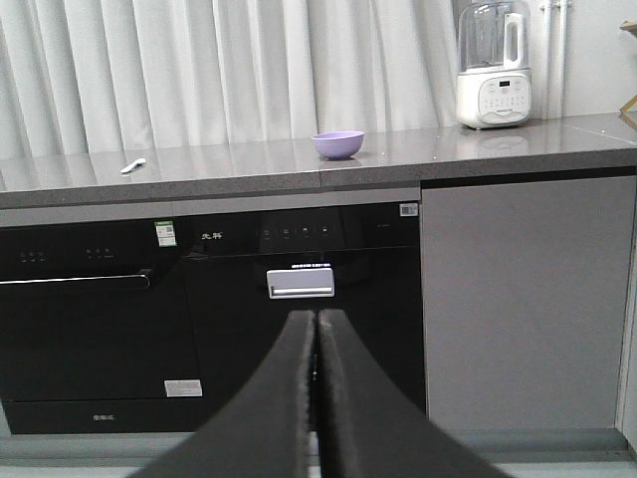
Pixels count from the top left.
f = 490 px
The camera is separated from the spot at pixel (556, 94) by 5 feet.
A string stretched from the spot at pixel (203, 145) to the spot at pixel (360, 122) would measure 2 feet.
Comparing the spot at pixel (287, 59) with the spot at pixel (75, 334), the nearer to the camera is the spot at pixel (75, 334).
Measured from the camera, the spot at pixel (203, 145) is 6 feet away.
